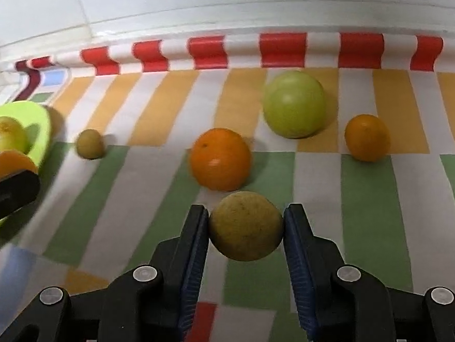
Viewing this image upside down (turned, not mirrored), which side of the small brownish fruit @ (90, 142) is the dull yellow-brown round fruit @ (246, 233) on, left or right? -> left
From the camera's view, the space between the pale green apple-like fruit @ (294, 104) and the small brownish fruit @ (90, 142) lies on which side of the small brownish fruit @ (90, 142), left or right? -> right
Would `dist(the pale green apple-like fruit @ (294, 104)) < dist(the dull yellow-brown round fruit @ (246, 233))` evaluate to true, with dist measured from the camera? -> no
